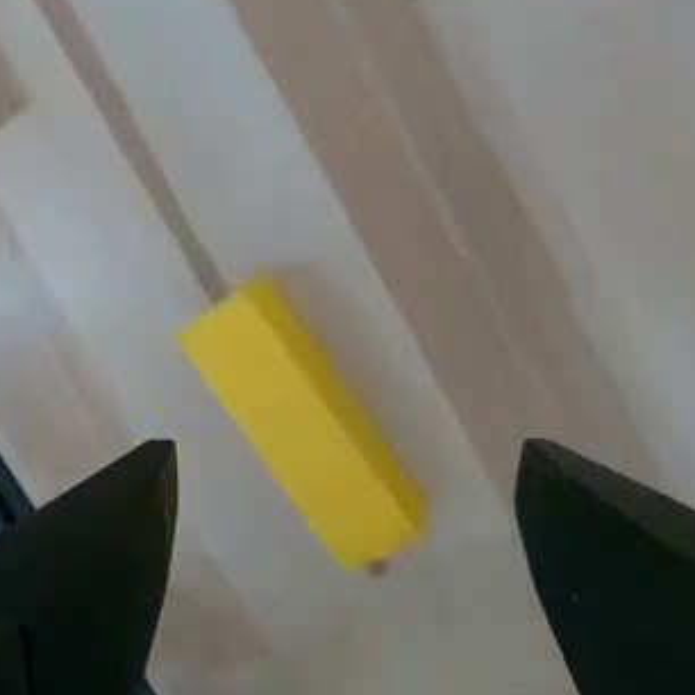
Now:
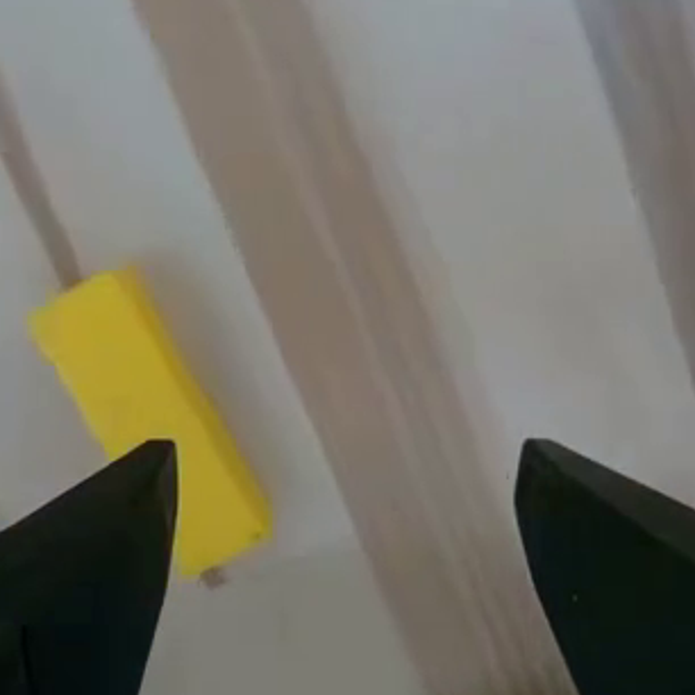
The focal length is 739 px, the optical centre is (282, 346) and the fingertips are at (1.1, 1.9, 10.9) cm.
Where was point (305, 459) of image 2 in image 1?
[456, 456]
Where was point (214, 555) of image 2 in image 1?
[371, 548]
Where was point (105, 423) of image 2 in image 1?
[254, 429]
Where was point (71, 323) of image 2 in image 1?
[215, 338]
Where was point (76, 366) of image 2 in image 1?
[223, 379]
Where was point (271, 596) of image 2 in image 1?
[431, 586]
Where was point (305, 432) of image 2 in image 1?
[454, 430]
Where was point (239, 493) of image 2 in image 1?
[388, 492]
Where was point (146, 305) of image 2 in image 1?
[283, 318]
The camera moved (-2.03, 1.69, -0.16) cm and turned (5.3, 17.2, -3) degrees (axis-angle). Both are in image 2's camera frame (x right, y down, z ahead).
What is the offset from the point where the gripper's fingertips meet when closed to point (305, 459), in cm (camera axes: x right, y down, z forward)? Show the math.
In image 1: (456, 456)
Lens distortion: small
With the camera's turn undone = (456, 456) rotated by (-5.3, -17.2, 3) degrees = (224, 527)
Disparity in x = 224 - 305 = -81 px
Pixels from centre = 224 - 282 = -58 px
Depth = (focal length * move right - pixels from centre * move ahead) / disparity = (739 * (-2.03) - (-58) * (-0.16)) / (-81) = (-1500.17 - 9.28) / (-81) = -1509.45 / (-81) = 18.6 cm
Right of the camera = (x - centre x) * depth / focal length = (305 - 282) * 18.6 / 739 = 0.6 cm
Down from the camera = (y - centre y) * depth / focal length = (459 - 346) * 18.6 / 739 = 2.8 cm
From the fingertips = (right, down, depth) - fingertips = (0.6, 2.8, 18.6) - (1.1, 1.9, 10.9) = (-0.5, 0.9, 7.7) cm
Between the fingers? no
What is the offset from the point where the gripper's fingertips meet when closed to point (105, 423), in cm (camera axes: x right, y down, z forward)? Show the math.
In image 1: (254, 429)
Lens distortion: small
With the camera's turn undone = (254, 429) rotated by (-5.3, -17.2, 3) degrees = (13, 499)
Disparity in x = 13 - 105 = -92 px
Pixels from centre = 13 - 282 = -269 px
Depth = (focal length * move right - pixels from centre * move ahead) / disparity = (739 * (-2.03) - (-269) * (-0.16)) / (-92) = (-1500.17 - 43.04) / (-92) = -1543.21 / (-92) = 16.8 cm
Right of the camera = (x - centre x) * depth / focal length = (105 - 282) * 16.8 / 739 = -4.0 cm
Down from the camera = (y - centre y) * depth / focal length = (423 - 346) * 16.8 / 739 = 1.8 cm
From the fingertips = (right, down, depth) - fingertips = (-4.0, 1.8, 16.8) - (1.1, 1.9, 10.9) = (-5.1, -0.1, 5.9) cm
Between the fingers? no
